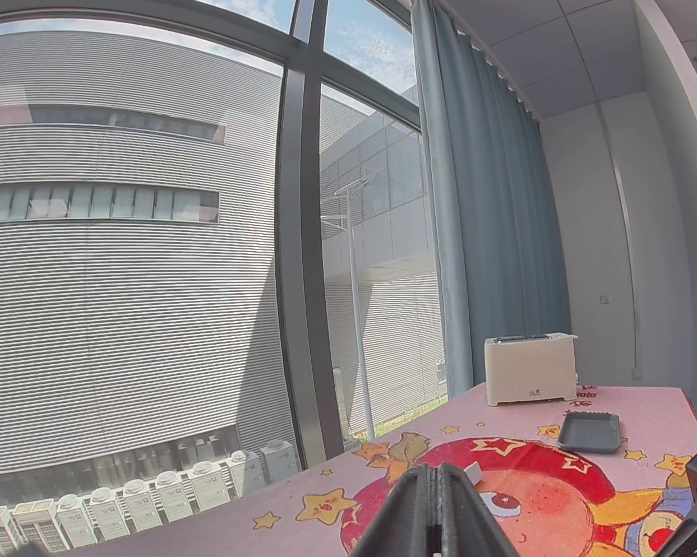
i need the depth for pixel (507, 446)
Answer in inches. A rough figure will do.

Looks like 15 inches.

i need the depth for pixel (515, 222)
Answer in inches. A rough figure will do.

Looks like 62 inches.

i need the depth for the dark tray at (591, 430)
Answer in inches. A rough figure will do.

Looks like 14 inches.

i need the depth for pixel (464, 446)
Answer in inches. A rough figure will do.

Looks like 17 inches.

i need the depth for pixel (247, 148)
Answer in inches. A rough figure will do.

Looks like 36 inches.

